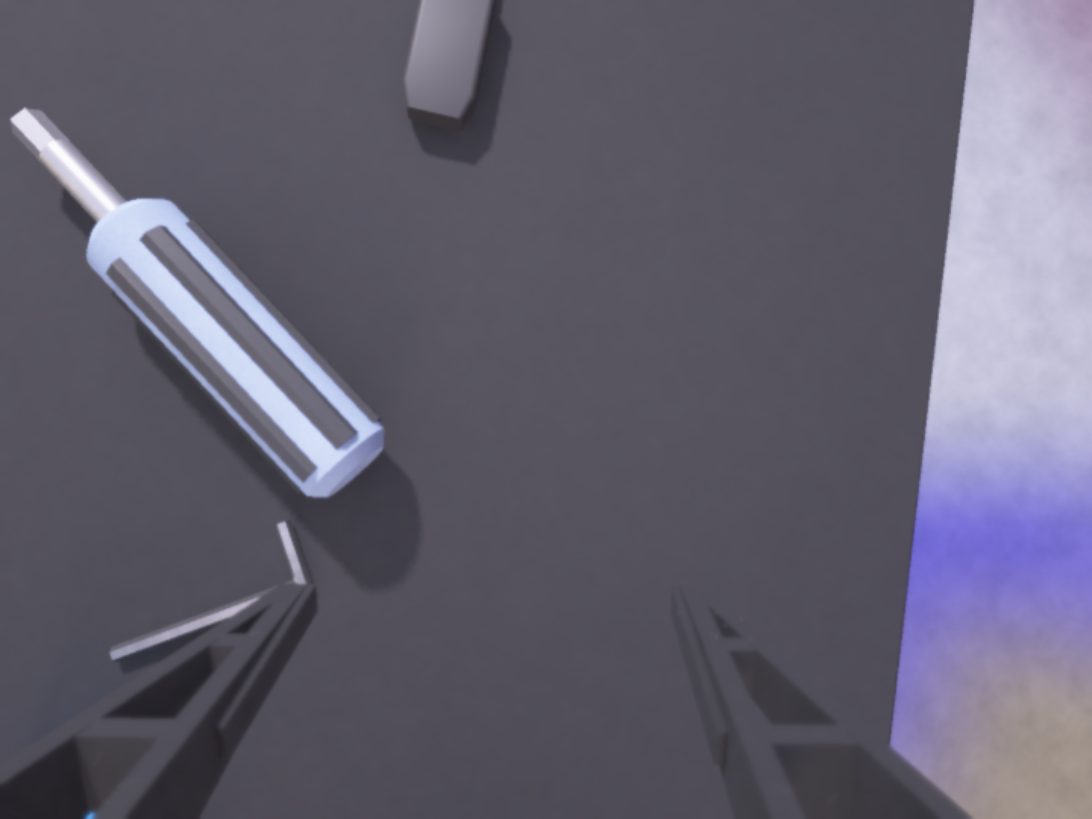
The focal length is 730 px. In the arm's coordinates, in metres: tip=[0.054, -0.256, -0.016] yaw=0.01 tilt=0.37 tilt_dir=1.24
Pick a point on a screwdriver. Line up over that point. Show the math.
Screwdriver: at (217, 325)
Where the gripper would land: (482, 560)
Error right in the image: about -0.057 m
Error up in the image: about 0.052 m
Image right, in the arm's axes = (cos(yaw), sin(yaw)) = (cos(0.01), sin(0.01)) = (1.000, 0.010)
Image up, in the arm's axes = (-sin(yaw), cos(yaw)) = (-0.010, 1.000)
Move = error right * image right + error up * image up = -0.057 * (1.000, 0.010) + 0.052 * (-0.010, 1.000) = (-0.058, 0.051) m
Target = tip + move = (0.054, -0.256) + (-0.058, 0.051) = (-0.004, -0.205) m
Distance to move = sqrt((-0.058)^2 + 0.051^2) = 0.077 m
Lined up to begin with (within 0.02 m)? 0.077 >= 0.02, so no
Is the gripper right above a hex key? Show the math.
Hex key: at (220, 611)
Where the gripper would land: (482, 560)
Error right in the image: about -0.060 m
Error up in the image: about -0.011 m
Image right, in the arm's axes = (cos(yaw), sin(yaw)) = (cos(0.01), sin(0.01)) = (1.000, 0.010)
Image up, in the arm's axes = (-sin(yaw), cos(yaw)) = (-0.010, 1.000)
Move = error right * image right + error up * image up = -0.060 * (1.000, 0.010) + (-0.011) * (-0.010, 1.000) = (-0.060, -0.012) m
Target = tip + move = (0.054, -0.256) + (-0.060, -0.012) = (-0.006, -0.268) m
Distance to move = sqrt((-0.060)^2 + (-0.012)^2) = 0.061 m
Lined up (within 0.02 m)? 0.061 >= 0.02, so no
